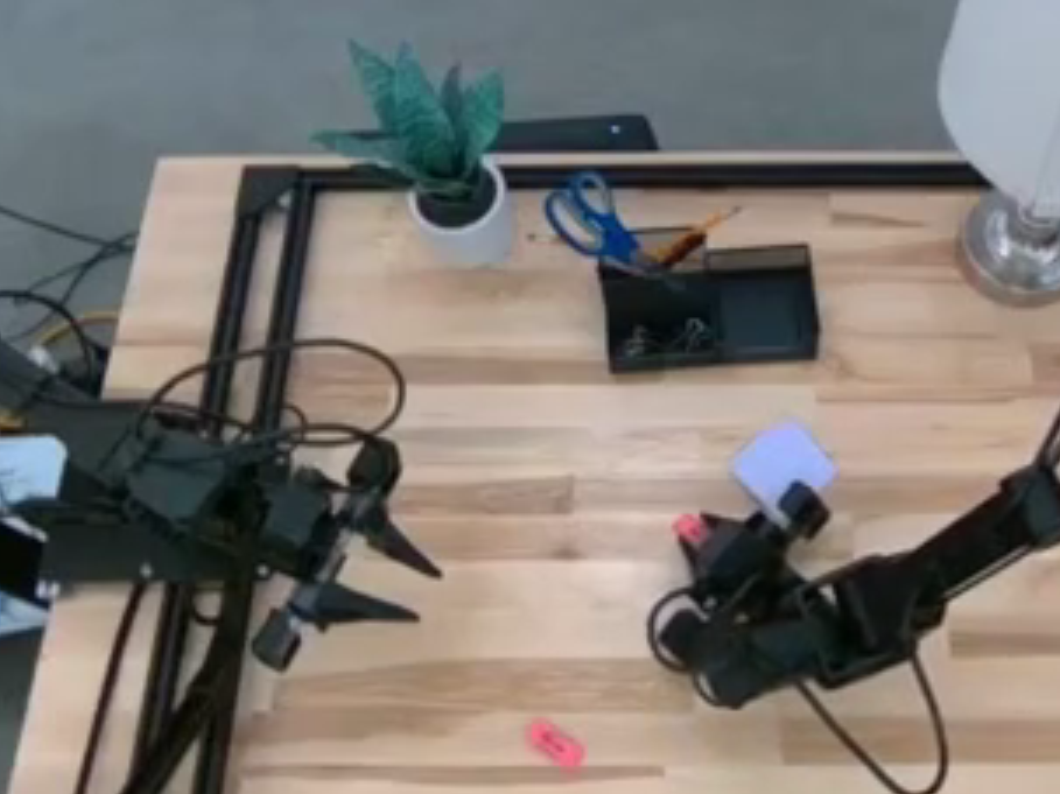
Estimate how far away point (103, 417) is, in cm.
85.9
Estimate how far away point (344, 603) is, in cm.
83.1
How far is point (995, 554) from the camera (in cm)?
73.8
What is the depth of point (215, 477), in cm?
78.4
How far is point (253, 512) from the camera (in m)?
0.84
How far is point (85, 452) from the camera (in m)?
0.85
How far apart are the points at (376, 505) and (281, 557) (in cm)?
7.7
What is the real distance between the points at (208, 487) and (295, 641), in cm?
15.1
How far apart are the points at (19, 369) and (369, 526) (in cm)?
30.2
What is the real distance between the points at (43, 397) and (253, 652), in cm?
27.0
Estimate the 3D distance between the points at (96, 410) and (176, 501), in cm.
15.4
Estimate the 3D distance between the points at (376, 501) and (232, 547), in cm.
11.1
